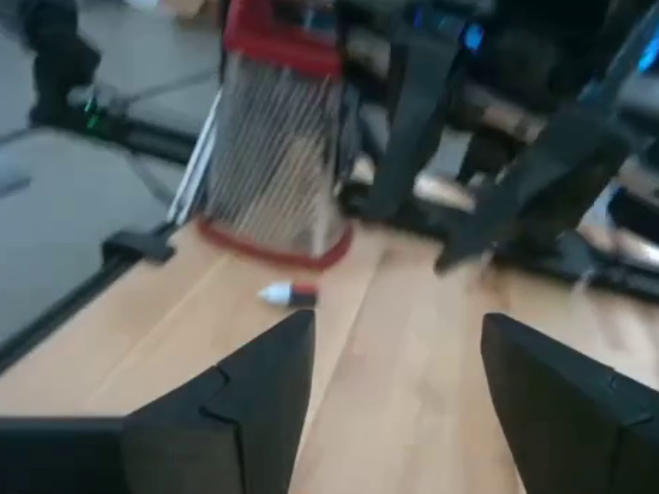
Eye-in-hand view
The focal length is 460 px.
Input: I want to know how far the red-framed grater seen at (x=277, y=163) is from the camera.
Output: 41.8 cm.
Input: I want to know how far point (x=405, y=220) is from the camera.
Output: 52.2 cm.
Input: I want to know how far point (x=552, y=174) is from the camera.
Output: 16.5 cm.
Input: I want to know how far point (x=580, y=318) is from the camera.
Output: 44.2 cm.
Input: I want to know how far point (x=75, y=59) is from the camera.
Output: 55.8 cm.
Input: I want to know how far point (x=177, y=401) is from the camera.
Output: 6.4 cm.
Input: What depth would a depth sensor at the camera report for point (x=88, y=68)?
Output: 57.4 cm.
Input: Estimate the distance between the camera and point (x=426, y=415).
Output: 32.0 cm.
